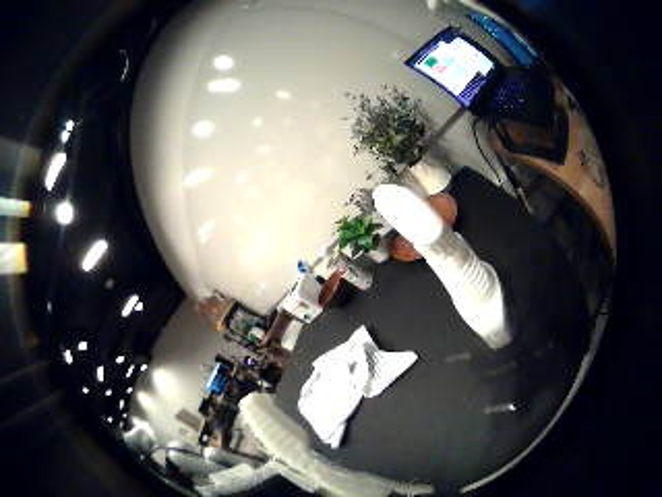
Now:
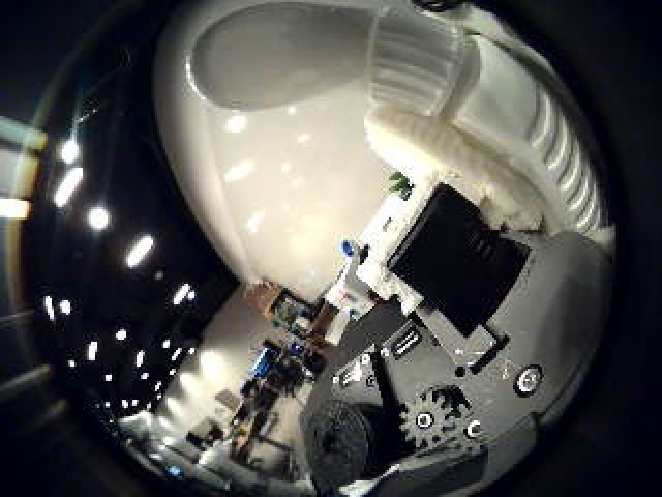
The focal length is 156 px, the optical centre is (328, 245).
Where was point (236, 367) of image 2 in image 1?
[190, 386]
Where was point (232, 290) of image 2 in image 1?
[177, 305]
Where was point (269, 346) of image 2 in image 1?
[222, 362]
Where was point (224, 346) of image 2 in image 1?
[175, 364]
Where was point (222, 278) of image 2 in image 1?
[171, 290]
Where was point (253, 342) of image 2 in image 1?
[204, 359]
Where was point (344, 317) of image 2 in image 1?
[297, 324]
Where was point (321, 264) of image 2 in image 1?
[271, 278]
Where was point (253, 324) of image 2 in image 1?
[203, 340]
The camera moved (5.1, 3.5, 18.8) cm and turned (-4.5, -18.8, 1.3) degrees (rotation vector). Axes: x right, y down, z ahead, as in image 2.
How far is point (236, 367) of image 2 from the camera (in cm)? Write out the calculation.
Same point in image 1: (190, 386)
Lens distortion: too large to triangulate
Depth by eye ~ 389.6 cm
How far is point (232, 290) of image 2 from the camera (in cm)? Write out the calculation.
Same point in image 1: (177, 305)
Lens distortion: too large to triangulate
Depth by eye ~ 581.6 cm
